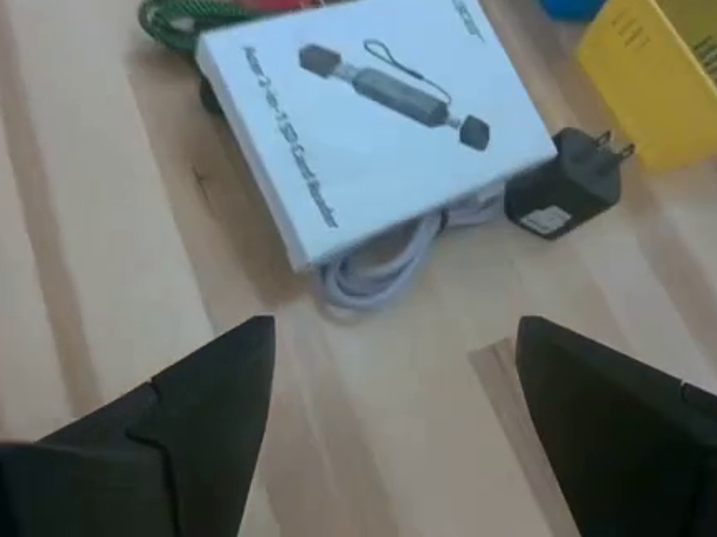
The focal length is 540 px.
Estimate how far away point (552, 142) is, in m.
0.218
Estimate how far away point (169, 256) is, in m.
0.180
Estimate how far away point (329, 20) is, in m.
0.194
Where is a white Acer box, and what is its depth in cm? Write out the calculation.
Pixel: (384, 118)
Endpoints: (332, 6), (424, 212)
Size in pixels = √((424 - 332)² + (212 - 6)²) = 226 px
Actual size ≈ 8.3 cm
Distance from the camera = focal length × actual size / size in pixels = 540 × 8.3 / 226 = 19.8 cm
